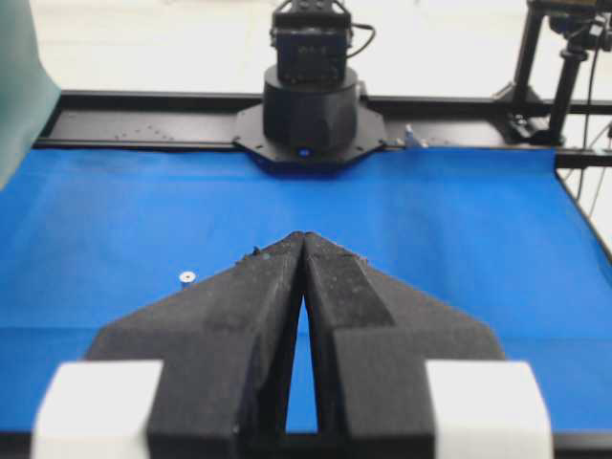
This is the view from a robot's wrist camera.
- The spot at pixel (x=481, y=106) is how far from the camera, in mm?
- 817 millimetres
